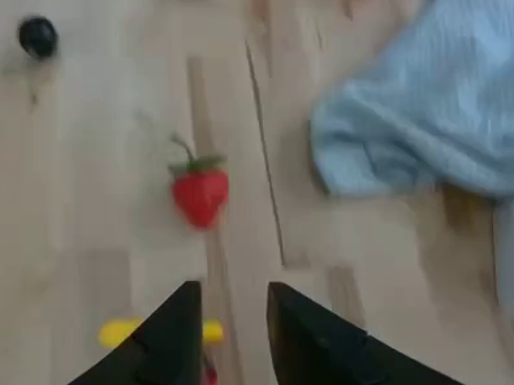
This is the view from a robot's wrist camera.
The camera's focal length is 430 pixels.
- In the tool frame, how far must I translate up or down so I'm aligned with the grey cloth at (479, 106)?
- Up: 35 mm.
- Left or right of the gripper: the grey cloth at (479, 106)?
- Right.
